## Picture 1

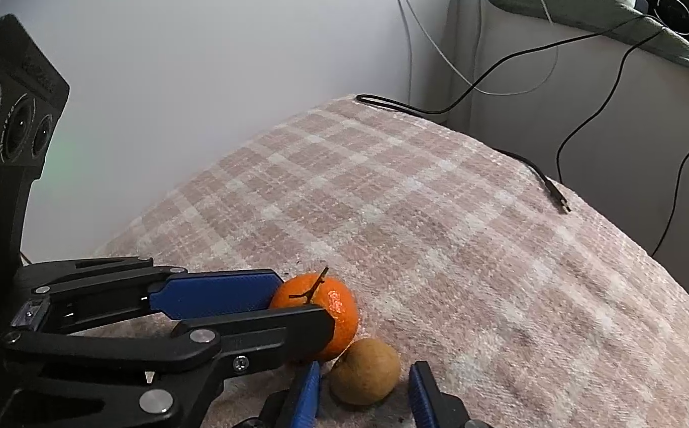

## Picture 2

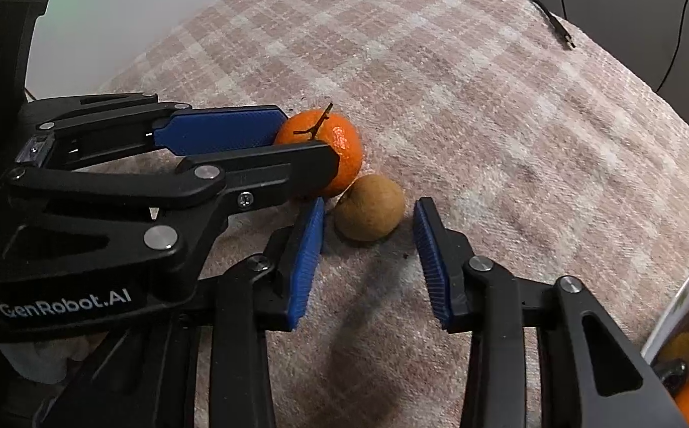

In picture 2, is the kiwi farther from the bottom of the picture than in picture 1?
yes

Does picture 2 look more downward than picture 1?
yes

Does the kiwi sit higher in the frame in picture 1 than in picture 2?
no

